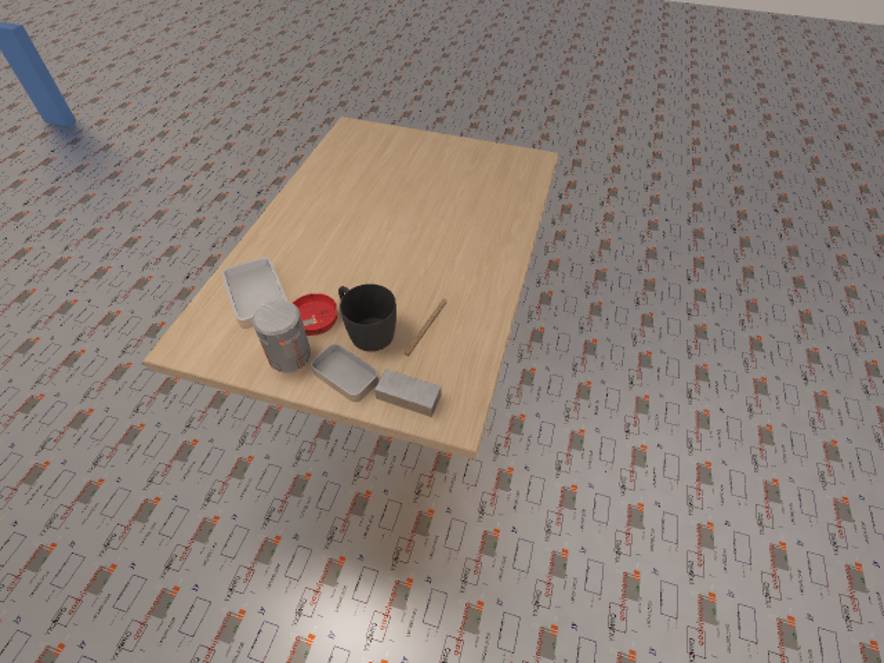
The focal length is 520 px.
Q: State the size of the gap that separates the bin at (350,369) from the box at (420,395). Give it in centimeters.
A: roughly 1.0 centimetres
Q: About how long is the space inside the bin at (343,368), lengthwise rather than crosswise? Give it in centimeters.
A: roughly 10.4 centimetres
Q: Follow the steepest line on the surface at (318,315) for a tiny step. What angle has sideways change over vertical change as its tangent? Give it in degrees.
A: roughly 90°
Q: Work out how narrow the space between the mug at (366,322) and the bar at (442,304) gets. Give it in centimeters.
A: roughly 3.4 centimetres
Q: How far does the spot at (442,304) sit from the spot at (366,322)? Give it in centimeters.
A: roughly 14.7 centimetres
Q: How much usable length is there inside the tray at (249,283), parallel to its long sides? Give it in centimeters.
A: roughly 14.0 centimetres
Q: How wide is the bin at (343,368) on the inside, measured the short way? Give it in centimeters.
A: roughly 5.9 centimetres
